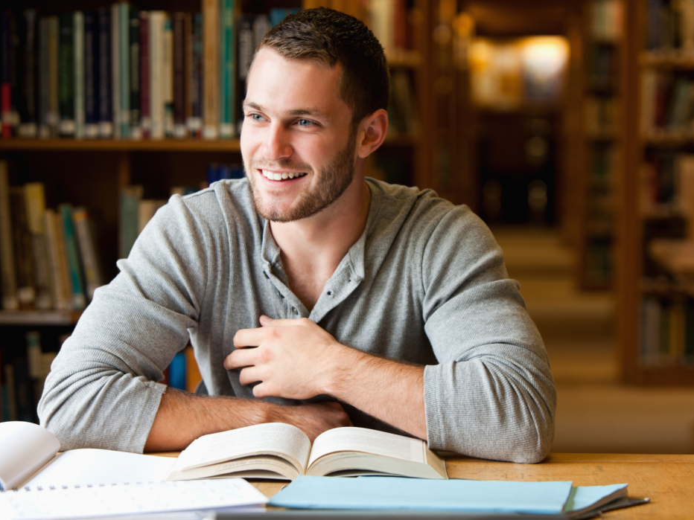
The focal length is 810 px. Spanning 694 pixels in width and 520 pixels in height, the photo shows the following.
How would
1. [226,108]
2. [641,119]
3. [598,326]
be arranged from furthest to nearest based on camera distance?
[598,326] → [641,119] → [226,108]

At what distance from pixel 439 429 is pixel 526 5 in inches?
319

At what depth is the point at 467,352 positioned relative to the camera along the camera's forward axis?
1.26 m

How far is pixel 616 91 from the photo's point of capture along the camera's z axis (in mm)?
6085

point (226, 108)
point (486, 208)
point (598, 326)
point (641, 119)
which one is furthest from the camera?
point (486, 208)

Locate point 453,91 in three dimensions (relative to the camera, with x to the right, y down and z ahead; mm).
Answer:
(803, -1270, 6050)

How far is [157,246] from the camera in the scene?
4.55ft

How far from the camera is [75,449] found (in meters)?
1.15

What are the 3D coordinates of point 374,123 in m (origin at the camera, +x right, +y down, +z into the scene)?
(0.05, -0.24, 1.45)

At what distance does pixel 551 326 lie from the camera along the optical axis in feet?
17.5

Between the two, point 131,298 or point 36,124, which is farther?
point 36,124

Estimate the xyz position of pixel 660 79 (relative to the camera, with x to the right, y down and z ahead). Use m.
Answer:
(1.58, -0.91, 4.06)

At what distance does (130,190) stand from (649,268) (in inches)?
119

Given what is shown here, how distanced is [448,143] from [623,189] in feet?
6.44

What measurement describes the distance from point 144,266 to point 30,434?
37 centimetres

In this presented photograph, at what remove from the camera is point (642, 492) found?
982 mm

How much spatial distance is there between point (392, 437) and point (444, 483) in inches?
6.8

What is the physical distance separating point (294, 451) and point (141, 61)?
4.54 feet

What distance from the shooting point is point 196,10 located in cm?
240

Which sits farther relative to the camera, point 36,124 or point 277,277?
point 36,124

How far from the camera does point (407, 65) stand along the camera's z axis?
400 centimetres

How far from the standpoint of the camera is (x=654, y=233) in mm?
4477

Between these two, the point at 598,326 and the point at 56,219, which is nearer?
the point at 56,219
